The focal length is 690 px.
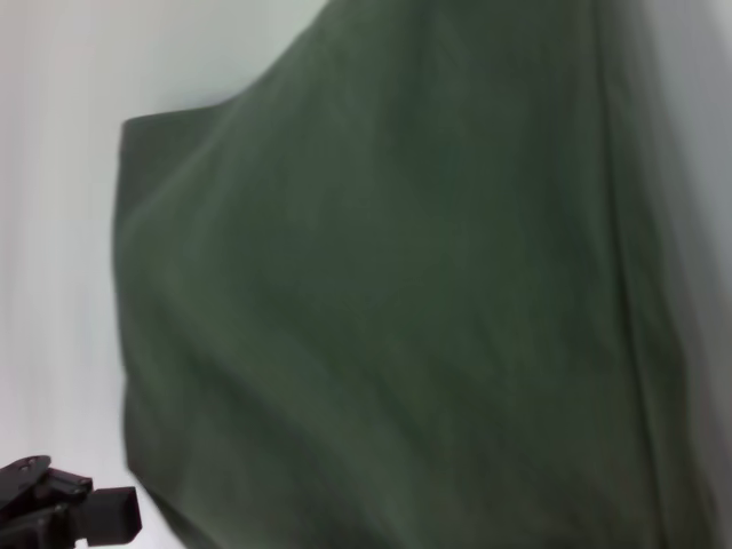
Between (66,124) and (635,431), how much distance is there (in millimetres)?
435

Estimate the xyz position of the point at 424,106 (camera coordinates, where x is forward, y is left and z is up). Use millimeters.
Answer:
(238, -18, 58)

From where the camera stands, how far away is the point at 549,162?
0.672 ft

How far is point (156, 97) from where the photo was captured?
39.7 centimetres

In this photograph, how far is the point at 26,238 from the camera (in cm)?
53.3

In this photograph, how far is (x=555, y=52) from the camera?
0.675 feet

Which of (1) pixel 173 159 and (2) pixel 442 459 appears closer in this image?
(2) pixel 442 459

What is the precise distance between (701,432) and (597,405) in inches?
1.03

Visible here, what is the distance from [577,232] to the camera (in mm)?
197

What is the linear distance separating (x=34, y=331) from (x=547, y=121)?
0.442 m

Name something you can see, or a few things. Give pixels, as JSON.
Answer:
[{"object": "shirt", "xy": [400, 297]}]

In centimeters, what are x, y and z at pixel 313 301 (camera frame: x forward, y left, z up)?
(27.2, 2.3, -1.0)

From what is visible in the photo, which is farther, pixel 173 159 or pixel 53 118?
pixel 53 118

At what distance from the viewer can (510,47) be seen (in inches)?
8.43

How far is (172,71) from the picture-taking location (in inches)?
15.17

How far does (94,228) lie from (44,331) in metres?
0.106

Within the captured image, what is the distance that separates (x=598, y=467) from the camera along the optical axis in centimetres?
19.2

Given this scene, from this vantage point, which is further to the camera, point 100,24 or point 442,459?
point 100,24
